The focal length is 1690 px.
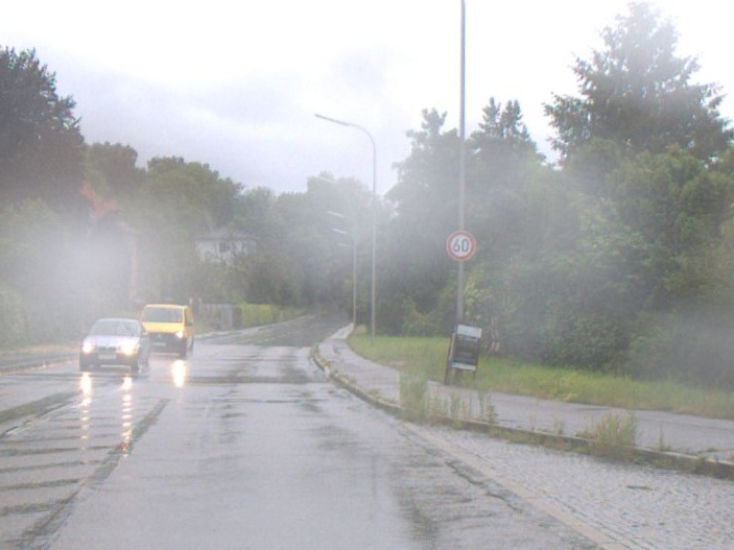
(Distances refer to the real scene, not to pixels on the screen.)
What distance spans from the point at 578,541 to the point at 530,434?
1062 centimetres

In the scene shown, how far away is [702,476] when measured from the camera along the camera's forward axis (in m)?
17.1

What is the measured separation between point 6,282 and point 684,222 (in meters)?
30.2

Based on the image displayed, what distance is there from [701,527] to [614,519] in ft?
2.13

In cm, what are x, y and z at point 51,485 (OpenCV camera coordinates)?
(-267, 171, 1412)

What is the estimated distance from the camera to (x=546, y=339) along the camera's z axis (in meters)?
42.8

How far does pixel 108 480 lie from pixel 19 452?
2.97m

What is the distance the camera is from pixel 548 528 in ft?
39.4

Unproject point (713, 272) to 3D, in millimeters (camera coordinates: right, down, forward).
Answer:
(6484, -26, 32119)

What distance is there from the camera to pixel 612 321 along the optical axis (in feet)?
124

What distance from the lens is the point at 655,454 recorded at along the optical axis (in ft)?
63.8

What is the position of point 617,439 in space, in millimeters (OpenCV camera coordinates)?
(2928, 1844, 19979)

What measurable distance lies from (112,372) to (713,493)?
3250 centimetres

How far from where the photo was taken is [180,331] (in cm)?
6274

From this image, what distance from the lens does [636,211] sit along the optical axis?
36.9 m

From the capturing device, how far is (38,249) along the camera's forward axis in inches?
2598

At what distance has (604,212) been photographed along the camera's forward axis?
124ft
